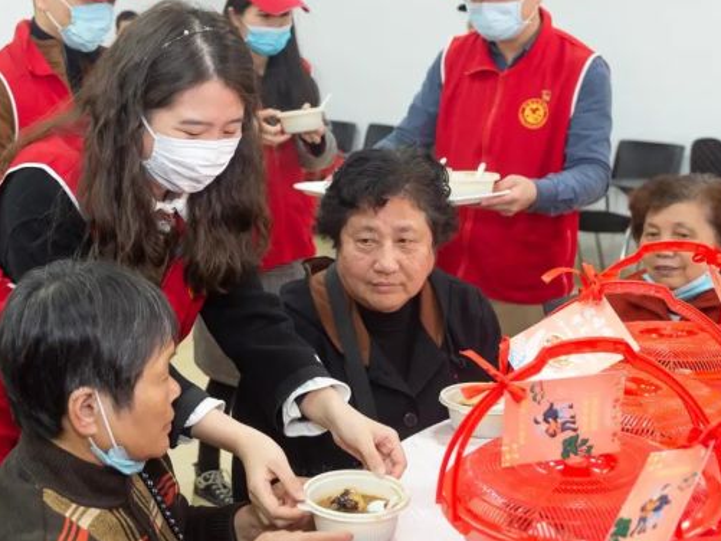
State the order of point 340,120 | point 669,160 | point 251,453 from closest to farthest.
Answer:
point 251,453
point 669,160
point 340,120

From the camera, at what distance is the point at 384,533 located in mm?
1242

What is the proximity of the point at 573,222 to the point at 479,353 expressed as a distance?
2.58ft

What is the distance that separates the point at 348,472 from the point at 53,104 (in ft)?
4.37

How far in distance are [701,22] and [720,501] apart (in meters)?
5.18

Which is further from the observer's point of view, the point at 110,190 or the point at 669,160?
the point at 669,160

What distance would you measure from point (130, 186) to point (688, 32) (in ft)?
16.5

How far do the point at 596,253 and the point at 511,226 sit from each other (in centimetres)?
386

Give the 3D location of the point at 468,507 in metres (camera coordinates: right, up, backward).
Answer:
(0.12, -0.27, -1.05)

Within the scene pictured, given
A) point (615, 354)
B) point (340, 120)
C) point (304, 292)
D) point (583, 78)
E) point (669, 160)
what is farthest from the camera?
point (340, 120)

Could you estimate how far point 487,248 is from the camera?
2.68 m

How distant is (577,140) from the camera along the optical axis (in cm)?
260

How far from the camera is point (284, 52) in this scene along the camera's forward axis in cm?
284

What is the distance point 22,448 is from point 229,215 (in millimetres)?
569

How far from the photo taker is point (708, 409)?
4.28 feet

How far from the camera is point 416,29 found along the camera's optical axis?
7.01 metres

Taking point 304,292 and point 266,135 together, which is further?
point 266,135

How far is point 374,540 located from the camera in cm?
124

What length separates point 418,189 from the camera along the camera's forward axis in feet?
6.66

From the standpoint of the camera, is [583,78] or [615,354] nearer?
[615,354]

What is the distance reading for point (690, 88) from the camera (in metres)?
5.79

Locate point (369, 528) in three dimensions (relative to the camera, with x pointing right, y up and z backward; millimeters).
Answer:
(11, -338, -1220)

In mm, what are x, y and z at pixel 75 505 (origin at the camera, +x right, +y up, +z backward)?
(-370, -306, -1214)
